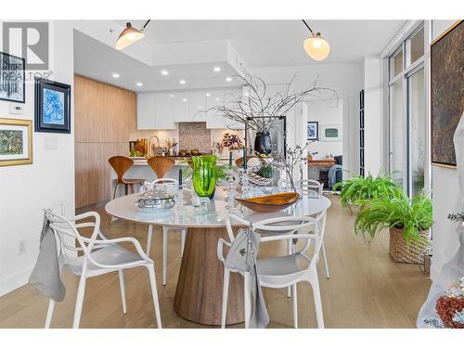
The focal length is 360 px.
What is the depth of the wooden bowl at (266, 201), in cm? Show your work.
Opposite edges: (237, 202), (299, 195)
True span ~ 36.1 cm
Apparent span = sqrt((299 - 237)**2 + (202 - 195)**2) = 62 px
Depth = focal length * true span / apparent span = 360 * 36.1 / 62 = 209.6 cm
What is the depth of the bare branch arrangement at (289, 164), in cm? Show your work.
Opposite edges: (307, 141), (296, 192)
True span ~ 33.9 cm
Apparent span = sqrt((307 - 296)**2 + (192 - 141)**2) = 52 px
Depth = focal length * true span / apparent span = 360 * 33.9 / 52 = 234.7 cm
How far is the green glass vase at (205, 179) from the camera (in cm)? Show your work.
Opposite edges: (204, 155), (204, 197)
True span ~ 26.9 cm
Apparent span = 197 - 155 = 42 px
Depth = focal length * true span / apparent span = 360 * 26.9 / 42 = 230.6 cm
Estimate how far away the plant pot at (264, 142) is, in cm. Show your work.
Opposite edges: (262, 131), (262, 154)
True span ~ 18.3 cm
Apparent span = 154 - 131 = 23 px
Depth = focal length * true span / apparent span = 360 * 18.3 / 23 = 286.4 cm
